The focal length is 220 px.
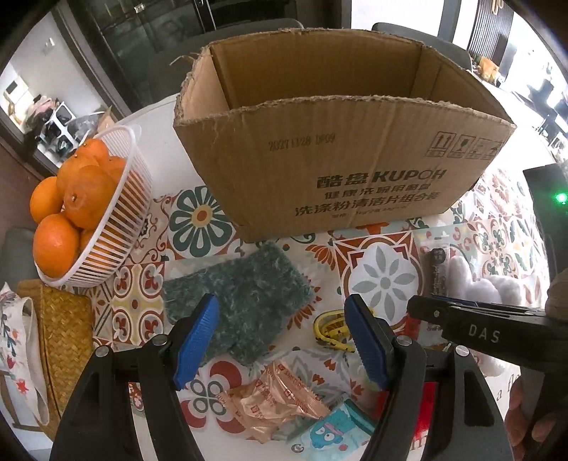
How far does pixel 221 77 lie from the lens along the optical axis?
16.6 centimetres

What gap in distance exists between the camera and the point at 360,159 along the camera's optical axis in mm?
112

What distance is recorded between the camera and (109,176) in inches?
6.73

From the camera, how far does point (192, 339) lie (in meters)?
0.079

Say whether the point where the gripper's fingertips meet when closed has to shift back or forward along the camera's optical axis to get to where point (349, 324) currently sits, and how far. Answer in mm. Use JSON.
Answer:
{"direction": "back", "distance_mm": 28}

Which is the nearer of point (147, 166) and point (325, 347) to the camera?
point (325, 347)

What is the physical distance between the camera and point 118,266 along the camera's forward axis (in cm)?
22.0

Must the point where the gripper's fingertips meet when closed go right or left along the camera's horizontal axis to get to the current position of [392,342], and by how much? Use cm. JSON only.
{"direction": "right", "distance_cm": 4.4}

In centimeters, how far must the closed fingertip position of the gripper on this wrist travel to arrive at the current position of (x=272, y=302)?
4.5

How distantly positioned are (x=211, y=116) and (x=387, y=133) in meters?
0.085

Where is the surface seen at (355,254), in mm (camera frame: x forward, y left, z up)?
(205, -73, -13)

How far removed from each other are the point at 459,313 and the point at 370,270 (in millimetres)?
114

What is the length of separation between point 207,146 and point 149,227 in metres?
0.206

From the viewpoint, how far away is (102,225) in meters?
0.165

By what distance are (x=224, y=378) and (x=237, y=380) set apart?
13mm

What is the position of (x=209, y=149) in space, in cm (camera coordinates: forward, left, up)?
(9.3, 3.4, 4.4)

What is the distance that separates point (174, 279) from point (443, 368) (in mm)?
203

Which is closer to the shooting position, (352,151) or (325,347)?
(352,151)

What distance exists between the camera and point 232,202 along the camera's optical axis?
0.460ft

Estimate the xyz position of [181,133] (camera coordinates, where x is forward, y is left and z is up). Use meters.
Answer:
(0.082, 0.045, 0.048)

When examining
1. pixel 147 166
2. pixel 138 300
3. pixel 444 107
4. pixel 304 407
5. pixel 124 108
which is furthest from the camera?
pixel 124 108

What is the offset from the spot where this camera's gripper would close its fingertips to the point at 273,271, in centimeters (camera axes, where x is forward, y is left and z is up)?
(5.0, 0.7, 0.9)

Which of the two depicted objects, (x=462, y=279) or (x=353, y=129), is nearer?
(x=353, y=129)

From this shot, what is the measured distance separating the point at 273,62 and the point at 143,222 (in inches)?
9.56

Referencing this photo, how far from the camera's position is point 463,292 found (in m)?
0.149

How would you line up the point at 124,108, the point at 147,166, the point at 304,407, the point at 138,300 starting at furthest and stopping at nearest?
the point at 124,108 → the point at 147,166 → the point at 138,300 → the point at 304,407

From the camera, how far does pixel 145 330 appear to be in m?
0.198
